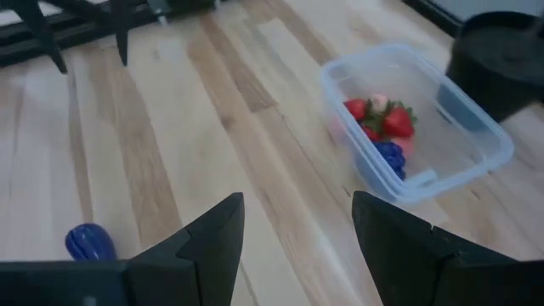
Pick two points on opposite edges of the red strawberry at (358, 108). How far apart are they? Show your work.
True span ~ 2.6 cm
Endpoints: (352, 99), (364, 116)
Apparent span = sqrt((364 - 352)**2 + (116 - 99)**2) = 21 px
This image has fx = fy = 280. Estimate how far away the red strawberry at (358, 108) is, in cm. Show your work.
Depth = focal length * true span / apparent span = 280 * 2.6 / 21 = 34.7 cm
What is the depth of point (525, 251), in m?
0.275
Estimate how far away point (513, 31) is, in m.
0.327
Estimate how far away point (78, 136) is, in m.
0.375
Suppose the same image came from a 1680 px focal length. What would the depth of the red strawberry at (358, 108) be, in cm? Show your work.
Depth = focal length * true span / apparent span = 1680 * 2.6 / 21 = 208.0 cm
